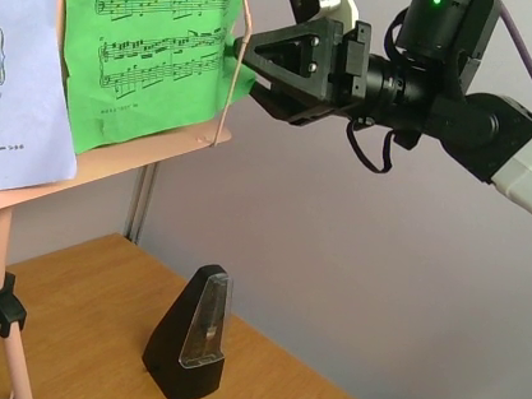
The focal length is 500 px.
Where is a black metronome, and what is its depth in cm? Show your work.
Position in the image: (183, 357)
Opposite edges: (155, 329), (222, 337)
Size in the image = √((222 − 155)² + (337 − 329)²) = 67 px
True size ≈ 10.2 cm
Distance from the camera = focal length × true size ÷ size in the image = 500 × 10.2 ÷ 67 = 76.1 cm
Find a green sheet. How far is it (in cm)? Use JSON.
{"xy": [148, 22], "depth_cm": 30.0}
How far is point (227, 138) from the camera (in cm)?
40.7
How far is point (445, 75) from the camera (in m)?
0.414
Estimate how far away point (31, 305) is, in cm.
81.6
